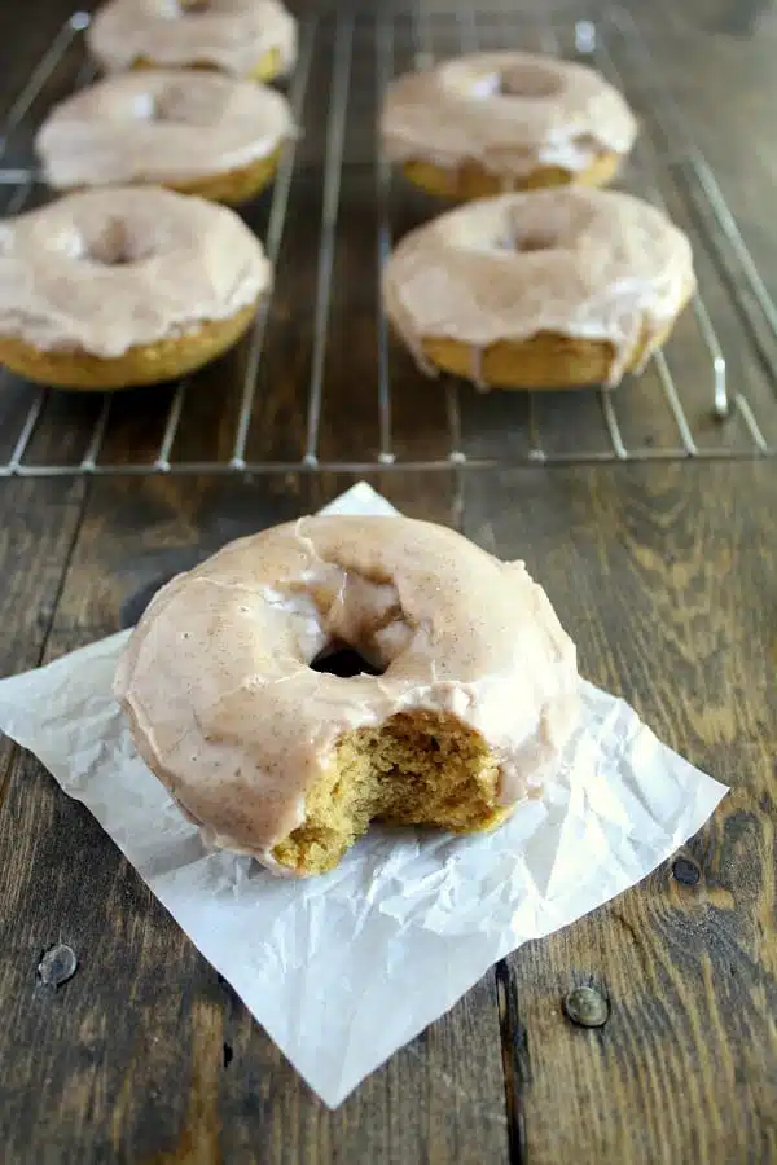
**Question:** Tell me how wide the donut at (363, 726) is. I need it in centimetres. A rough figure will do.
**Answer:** 8

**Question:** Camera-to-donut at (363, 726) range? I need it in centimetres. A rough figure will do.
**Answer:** 27

